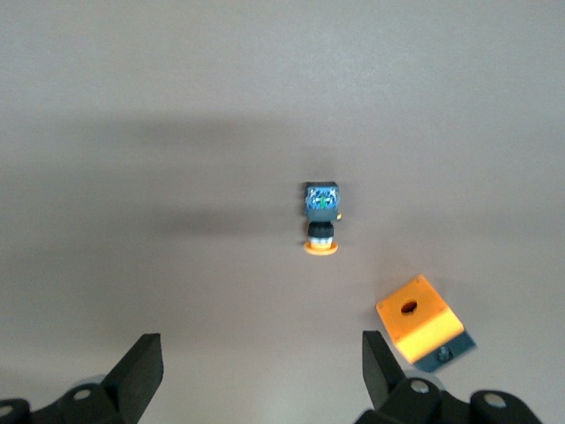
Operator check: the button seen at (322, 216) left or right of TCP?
right
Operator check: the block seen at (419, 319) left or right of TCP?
right
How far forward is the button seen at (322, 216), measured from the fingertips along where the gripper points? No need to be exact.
21 cm
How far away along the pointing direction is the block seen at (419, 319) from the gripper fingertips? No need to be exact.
20 cm
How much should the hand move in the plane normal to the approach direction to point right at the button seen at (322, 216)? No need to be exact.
5 cm right, then 3 cm up
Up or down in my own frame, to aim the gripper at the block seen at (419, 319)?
down
